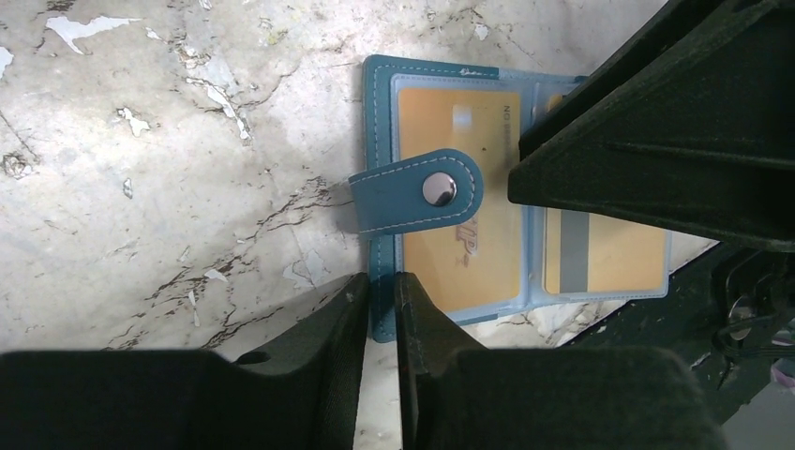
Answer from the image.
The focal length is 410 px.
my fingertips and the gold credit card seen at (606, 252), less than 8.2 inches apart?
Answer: Yep.
